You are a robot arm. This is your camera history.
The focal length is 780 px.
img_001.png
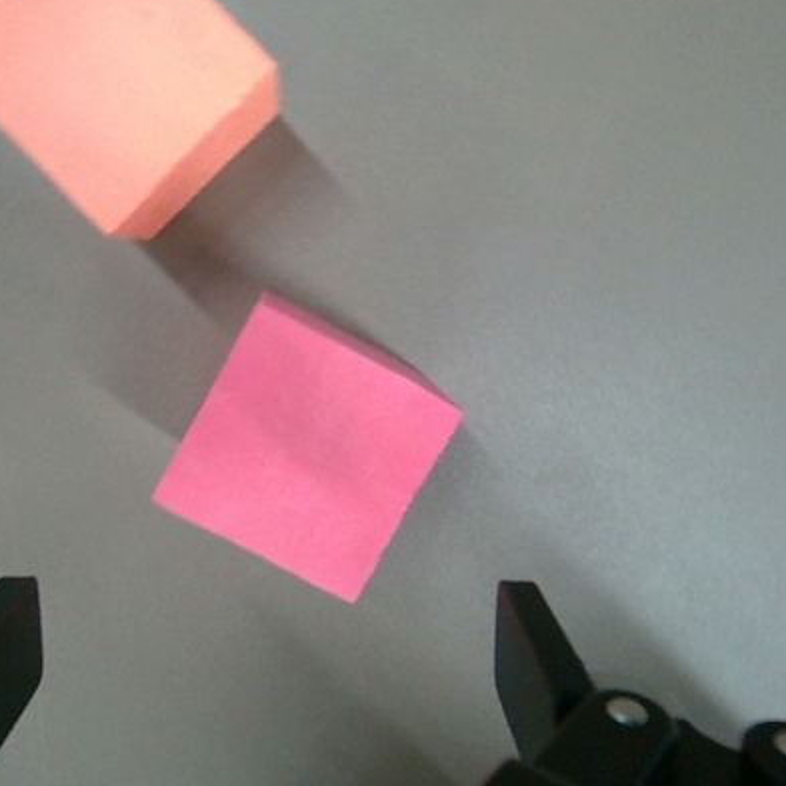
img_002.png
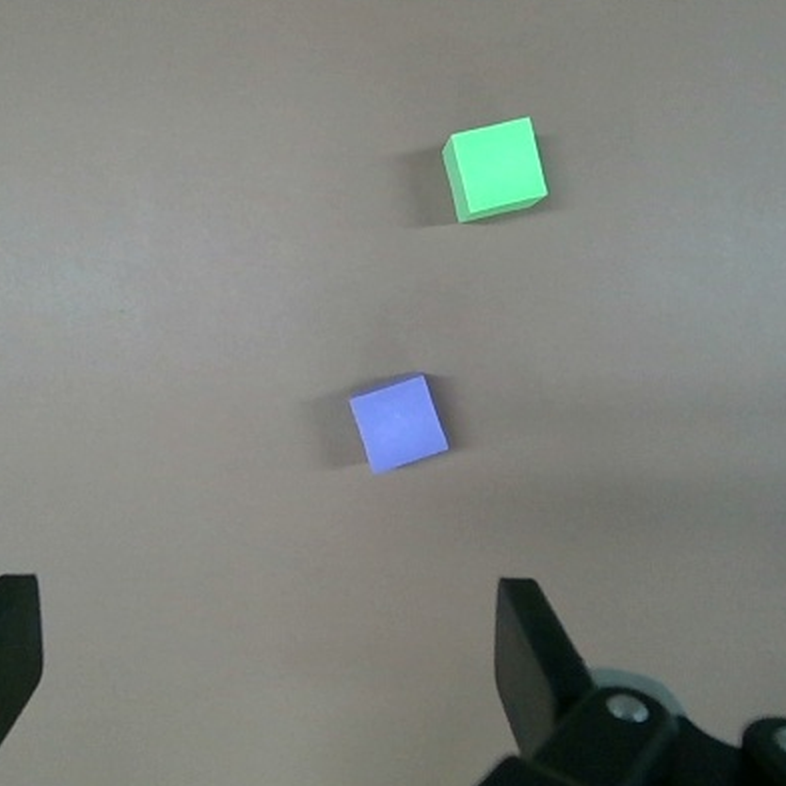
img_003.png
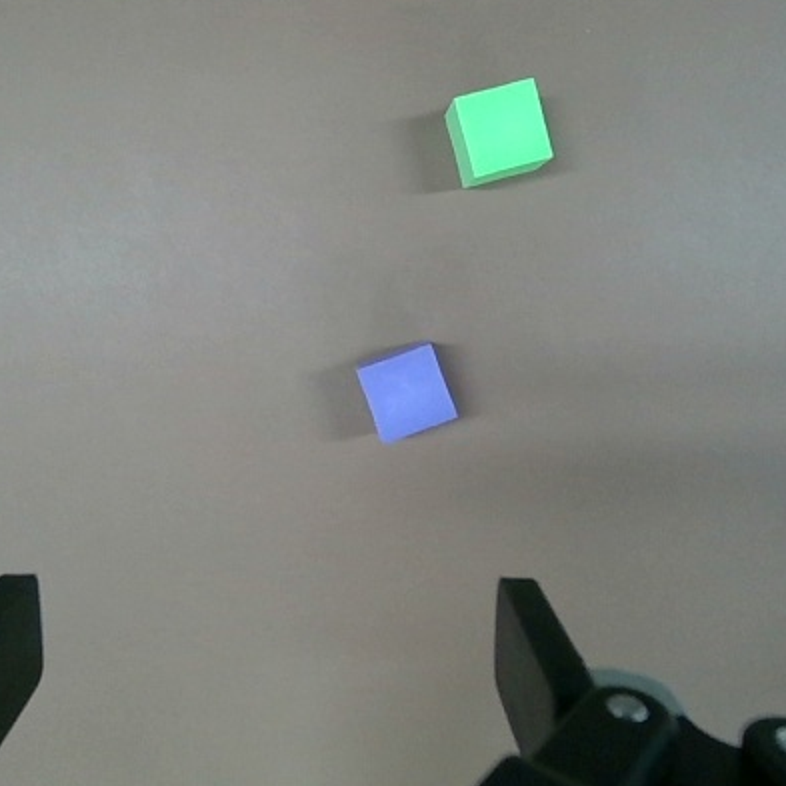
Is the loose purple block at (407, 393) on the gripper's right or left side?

right

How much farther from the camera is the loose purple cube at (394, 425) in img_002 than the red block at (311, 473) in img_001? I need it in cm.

38.5 cm

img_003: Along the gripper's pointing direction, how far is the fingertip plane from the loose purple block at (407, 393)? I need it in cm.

41.7 cm

